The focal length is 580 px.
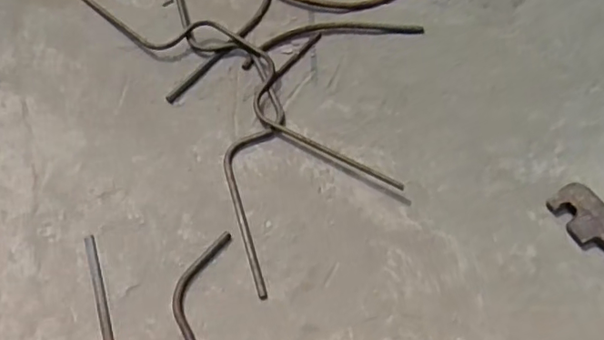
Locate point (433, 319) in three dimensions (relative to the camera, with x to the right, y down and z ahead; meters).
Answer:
(0.116, 0.131, 0.516)

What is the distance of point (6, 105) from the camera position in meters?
0.624

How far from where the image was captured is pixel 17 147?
0.599 metres

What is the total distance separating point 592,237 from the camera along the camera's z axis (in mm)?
515

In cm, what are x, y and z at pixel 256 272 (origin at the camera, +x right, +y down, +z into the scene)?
(-4.3, 9.5, 53.7)

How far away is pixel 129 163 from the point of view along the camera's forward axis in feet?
1.937

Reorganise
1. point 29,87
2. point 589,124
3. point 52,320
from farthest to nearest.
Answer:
point 29,87 > point 589,124 > point 52,320

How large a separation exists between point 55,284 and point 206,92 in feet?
0.828

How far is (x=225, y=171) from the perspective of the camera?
58.8 cm

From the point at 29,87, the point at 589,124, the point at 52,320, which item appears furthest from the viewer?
the point at 29,87

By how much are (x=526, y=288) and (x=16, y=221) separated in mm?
481

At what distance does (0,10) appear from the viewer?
685mm

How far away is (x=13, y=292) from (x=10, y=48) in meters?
0.299

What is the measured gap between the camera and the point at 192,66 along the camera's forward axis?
25.79 inches

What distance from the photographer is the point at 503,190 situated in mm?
555

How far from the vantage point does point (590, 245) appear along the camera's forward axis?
51.8 cm

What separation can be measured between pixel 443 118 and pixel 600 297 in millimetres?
219

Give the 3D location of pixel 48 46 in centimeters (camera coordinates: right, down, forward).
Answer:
(-29.7, -14.4, 66.5)

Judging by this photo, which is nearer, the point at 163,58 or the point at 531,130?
the point at 531,130

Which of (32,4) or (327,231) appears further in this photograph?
(32,4)

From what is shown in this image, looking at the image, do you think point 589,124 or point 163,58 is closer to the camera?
point 589,124

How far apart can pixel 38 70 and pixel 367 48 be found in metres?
0.377

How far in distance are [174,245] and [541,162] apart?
0.362 meters
